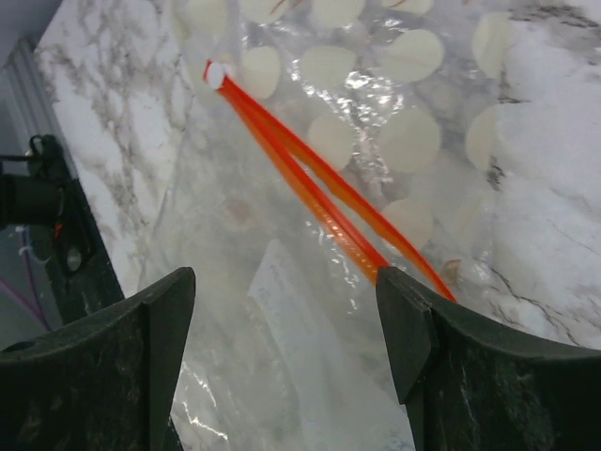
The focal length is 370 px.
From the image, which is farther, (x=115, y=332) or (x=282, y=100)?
(x=282, y=100)

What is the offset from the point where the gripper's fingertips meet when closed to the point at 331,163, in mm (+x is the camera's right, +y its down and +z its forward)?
(22, -51, 40)

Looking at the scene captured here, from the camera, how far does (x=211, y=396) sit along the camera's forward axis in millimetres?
357

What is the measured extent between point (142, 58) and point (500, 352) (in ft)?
1.554

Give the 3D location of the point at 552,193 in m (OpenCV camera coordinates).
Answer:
(0.154, -0.021, 0.224)

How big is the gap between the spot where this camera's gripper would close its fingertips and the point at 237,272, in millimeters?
204

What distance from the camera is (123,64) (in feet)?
1.444

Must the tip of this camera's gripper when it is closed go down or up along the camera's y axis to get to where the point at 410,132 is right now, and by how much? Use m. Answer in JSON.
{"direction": "up", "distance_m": 0.063}

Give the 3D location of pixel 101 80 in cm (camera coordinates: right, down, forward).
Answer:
(-25.3, -18.5, 46.1)

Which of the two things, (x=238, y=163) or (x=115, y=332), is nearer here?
(x=115, y=332)

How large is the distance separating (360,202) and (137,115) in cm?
34.6

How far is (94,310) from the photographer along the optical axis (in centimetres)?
45.3

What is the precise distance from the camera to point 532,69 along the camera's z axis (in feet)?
0.758

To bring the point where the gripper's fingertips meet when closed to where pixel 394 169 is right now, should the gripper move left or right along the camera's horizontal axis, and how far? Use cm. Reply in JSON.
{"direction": "right", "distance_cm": 5.1}

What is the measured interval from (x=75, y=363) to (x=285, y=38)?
7.29 inches

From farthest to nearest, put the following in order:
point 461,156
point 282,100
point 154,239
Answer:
point 154,239 → point 282,100 → point 461,156

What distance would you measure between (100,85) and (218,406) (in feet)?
1.336

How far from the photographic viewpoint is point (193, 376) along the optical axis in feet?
1.211

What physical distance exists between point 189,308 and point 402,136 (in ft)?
0.399

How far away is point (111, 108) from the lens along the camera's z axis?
45.0 centimetres

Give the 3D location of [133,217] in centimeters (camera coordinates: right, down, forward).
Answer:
(-19.3, -1.1, 42.3)

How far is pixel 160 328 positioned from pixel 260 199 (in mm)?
231

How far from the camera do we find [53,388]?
0.203ft

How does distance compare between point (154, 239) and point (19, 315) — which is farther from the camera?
point (19, 315)

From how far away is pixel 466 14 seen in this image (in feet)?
0.554

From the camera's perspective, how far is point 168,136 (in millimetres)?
396

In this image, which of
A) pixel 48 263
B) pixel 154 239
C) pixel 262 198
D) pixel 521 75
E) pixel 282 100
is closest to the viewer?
pixel 282 100
